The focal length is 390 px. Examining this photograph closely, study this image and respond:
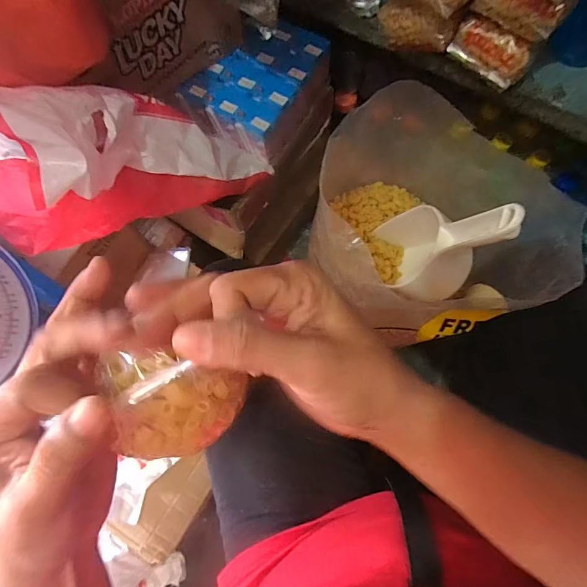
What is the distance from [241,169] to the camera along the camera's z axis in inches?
19.87

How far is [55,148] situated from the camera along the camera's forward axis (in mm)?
316

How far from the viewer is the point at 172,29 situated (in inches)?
17.42

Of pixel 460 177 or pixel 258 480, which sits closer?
pixel 258 480

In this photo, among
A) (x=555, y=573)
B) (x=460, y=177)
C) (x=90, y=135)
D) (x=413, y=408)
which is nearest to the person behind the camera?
(x=413, y=408)

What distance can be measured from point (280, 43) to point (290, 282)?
0.481 meters

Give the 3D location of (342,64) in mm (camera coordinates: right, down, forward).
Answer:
(74, -350, 594)

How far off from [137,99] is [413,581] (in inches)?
19.28

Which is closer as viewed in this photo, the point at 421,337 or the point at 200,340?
the point at 200,340

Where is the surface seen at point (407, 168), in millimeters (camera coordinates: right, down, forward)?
(201, -221, 683)

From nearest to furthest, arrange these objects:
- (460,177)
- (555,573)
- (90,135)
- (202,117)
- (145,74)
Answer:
1. (555,573)
2. (90,135)
3. (145,74)
4. (202,117)
5. (460,177)

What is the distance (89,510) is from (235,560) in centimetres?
24.8

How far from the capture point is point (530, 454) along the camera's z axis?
223 millimetres

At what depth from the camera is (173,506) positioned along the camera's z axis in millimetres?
526

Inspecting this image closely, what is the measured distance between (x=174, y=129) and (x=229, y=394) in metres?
0.363

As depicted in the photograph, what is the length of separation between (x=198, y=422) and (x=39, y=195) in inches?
10.35

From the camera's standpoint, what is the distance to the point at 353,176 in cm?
70.4

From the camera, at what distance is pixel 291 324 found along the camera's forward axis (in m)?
0.171

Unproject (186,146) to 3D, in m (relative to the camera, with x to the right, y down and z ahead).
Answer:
(-0.124, -0.170, 0.448)

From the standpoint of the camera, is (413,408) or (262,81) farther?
(262,81)

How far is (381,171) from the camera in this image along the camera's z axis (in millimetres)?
696

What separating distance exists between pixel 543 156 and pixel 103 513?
2.403 ft

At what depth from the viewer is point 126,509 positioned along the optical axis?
51.8 centimetres
